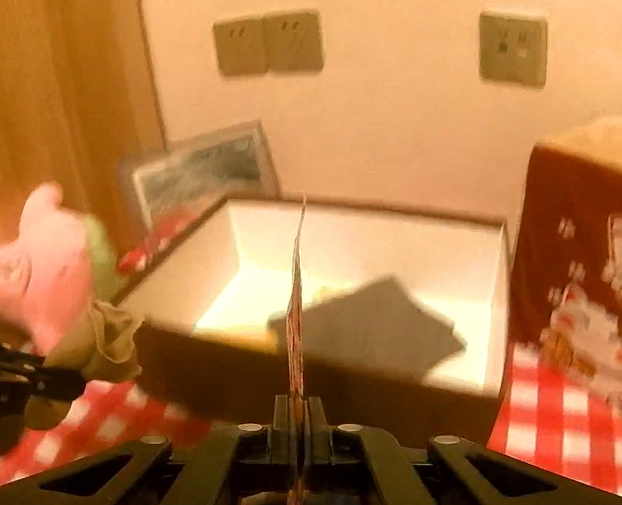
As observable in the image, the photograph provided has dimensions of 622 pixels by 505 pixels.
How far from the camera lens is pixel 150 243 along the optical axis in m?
0.59

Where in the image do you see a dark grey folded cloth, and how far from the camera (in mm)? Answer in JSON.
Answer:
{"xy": [375, 323], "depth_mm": 469}

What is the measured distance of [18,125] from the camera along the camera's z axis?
0.47 m

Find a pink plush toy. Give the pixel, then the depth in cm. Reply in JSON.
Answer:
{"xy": [23, 270], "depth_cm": 42.6}

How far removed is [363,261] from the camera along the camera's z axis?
1.750ft

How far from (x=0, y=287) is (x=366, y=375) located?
1.330ft

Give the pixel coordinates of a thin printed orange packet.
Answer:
[296, 305]

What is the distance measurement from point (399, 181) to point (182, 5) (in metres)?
0.44

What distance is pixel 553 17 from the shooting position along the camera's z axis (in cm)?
42.6

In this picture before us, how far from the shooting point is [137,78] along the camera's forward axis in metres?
0.66

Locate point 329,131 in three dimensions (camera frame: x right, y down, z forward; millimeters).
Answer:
(27, -175, 631)

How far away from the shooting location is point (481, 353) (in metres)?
0.44

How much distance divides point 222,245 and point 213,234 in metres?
0.03

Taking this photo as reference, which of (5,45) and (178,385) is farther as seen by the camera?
(5,45)

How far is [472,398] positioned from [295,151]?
19.37 inches

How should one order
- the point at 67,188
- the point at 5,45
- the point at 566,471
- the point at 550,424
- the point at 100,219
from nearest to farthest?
the point at 566,471, the point at 550,424, the point at 5,45, the point at 67,188, the point at 100,219

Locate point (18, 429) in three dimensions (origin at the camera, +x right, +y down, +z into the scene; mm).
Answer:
(-316, 182, 375)

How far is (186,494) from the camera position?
62 millimetres

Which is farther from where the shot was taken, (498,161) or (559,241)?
(498,161)

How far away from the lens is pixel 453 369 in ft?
1.38
